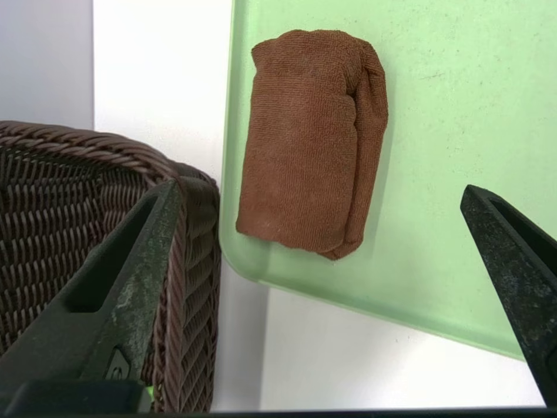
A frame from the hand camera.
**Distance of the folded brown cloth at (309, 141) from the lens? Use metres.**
0.214 m

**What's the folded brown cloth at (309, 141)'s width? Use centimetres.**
8.1 cm

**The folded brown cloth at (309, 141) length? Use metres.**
0.126 m

